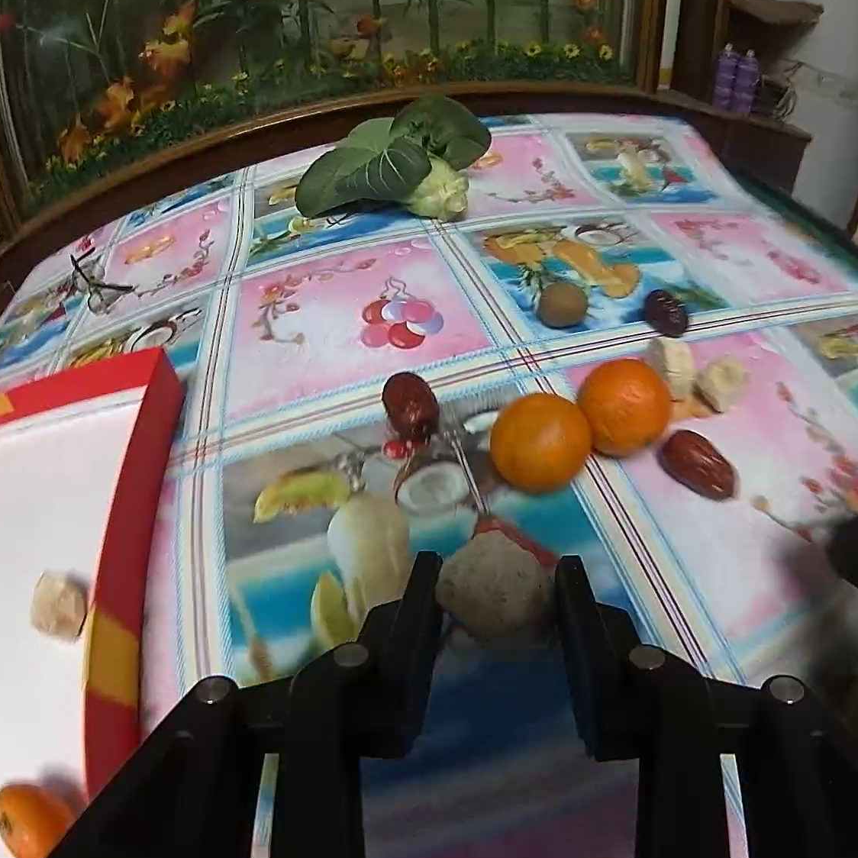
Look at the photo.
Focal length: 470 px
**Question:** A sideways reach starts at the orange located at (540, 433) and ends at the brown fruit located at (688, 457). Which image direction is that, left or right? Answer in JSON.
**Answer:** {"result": "right"}

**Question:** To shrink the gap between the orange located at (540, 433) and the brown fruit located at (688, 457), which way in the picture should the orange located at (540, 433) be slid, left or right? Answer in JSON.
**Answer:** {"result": "right"}

